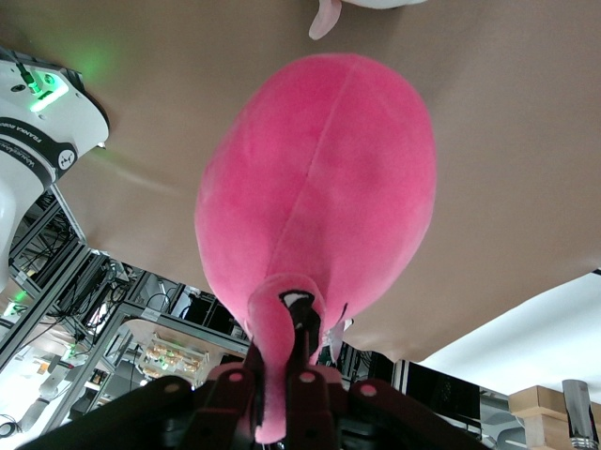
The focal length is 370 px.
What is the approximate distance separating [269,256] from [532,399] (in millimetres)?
1391

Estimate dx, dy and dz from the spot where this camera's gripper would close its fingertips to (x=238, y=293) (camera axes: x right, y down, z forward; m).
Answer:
(-0.020, -0.031, 0.010)

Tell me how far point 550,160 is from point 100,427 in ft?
1.98

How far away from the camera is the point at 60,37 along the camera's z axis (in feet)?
1.93

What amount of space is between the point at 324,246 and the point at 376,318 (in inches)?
39.43

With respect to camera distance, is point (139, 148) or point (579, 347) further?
point (579, 347)

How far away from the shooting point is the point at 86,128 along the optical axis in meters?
0.67

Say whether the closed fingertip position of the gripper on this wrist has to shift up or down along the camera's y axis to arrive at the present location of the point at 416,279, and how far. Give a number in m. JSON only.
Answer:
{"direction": "down", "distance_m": 0.059}

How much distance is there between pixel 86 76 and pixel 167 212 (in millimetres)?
384

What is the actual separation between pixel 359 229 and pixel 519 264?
684 mm

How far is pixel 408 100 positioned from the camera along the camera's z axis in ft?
0.64

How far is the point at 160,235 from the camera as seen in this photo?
1075 millimetres

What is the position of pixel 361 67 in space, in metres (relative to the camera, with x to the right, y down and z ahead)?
(0.030, -0.084, 0.189)

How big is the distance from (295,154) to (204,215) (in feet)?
0.20

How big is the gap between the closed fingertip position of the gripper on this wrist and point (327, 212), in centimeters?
7.3

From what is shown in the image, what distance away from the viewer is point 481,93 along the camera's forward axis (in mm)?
468

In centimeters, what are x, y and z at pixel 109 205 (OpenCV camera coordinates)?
(-54.2, -6.5, 101.2)

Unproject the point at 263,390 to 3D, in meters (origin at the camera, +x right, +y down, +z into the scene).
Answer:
(-0.015, 0.059, 0.133)

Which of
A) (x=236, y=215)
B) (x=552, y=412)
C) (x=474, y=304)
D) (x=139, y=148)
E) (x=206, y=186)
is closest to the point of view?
(x=236, y=215)

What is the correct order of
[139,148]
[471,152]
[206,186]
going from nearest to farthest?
[206,186] → [471,152] → [139,148]

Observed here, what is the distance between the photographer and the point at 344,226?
0.17m

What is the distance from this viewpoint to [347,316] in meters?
0.17

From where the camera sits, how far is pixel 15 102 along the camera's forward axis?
0.59 metres

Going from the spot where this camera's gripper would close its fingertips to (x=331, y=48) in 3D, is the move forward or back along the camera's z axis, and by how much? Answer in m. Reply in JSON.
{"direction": "forward", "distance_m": 0.312}

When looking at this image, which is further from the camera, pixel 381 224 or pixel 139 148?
pixel 139 148

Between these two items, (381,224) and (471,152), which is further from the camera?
(471,152)

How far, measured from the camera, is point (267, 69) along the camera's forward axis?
0.53 metres
